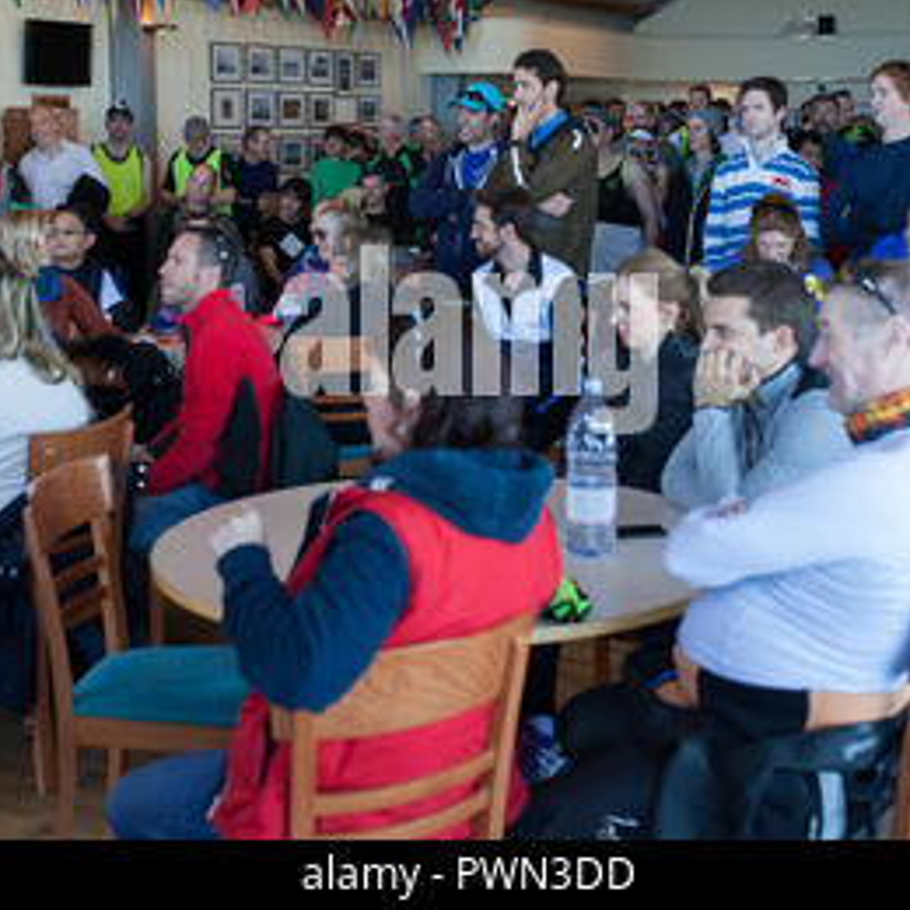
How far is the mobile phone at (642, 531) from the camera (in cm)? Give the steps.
Edge pixels: (616, 533), (666, 531)
True size parallel to the image plane ≈ 10.7 cm
Size in the image = √((666 - 616)² + (533 - 531)²) = 50 px
Focal length ≈ 1480 px
Distance from the camera = focal length · true size / size in the image = 1480 · 10.7 / 50 = 316.7 cm
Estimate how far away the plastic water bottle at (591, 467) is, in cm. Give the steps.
Edge pixels: (591, 379), (591, 557)
True size parallel to the image plane ≈ 36.4 cm
Size in the image = 557 - 379 = 178 px
Distance from the camera = focal length · true size / size in the image = 1480 · 36.4 / 178 = 302.7 cm
